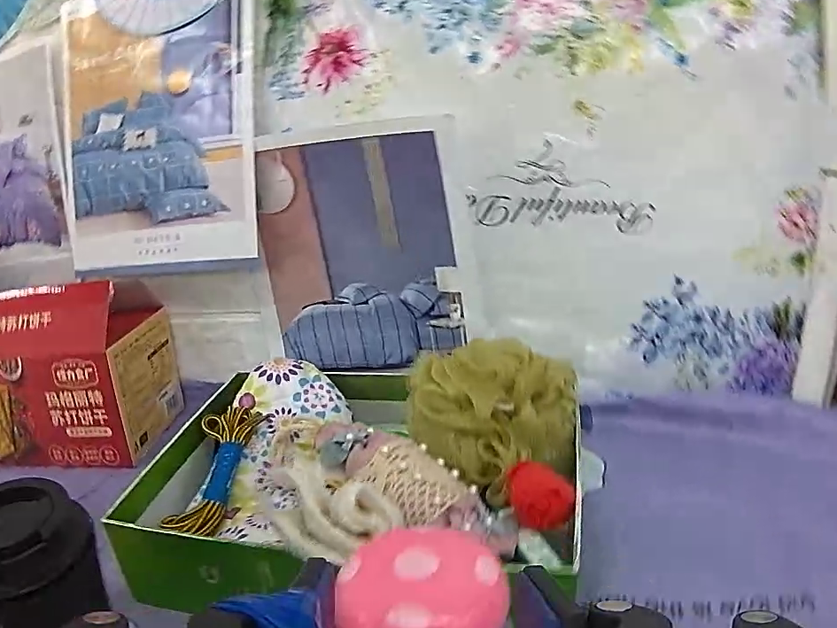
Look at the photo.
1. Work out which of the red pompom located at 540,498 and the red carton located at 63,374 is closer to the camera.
The red pompom
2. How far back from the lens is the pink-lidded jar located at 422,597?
~218mm
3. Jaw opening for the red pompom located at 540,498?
~38mm
